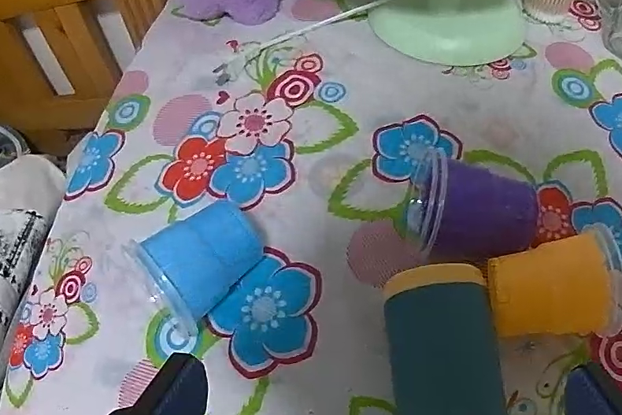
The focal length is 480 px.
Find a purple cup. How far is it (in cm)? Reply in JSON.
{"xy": [463, 211], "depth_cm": 30.8}
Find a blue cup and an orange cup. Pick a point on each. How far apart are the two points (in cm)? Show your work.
Blue cup: at (196, 257), depth ≈ 29.2 cm
Orange cup: at (568, 286), depth ≈ 28.0 cm
Gap across the image ≈ 23.3 cm
Depth gap = 29.2 - 28.0 = 1.2 cm
Total distance = sqrt(gap across the image^2 + depth gap^2) = sqrt(23.3^2 + 1.2^2) = 23.3 cm
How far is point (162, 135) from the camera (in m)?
0.42
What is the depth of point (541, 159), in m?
0.41
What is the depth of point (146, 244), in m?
0.28
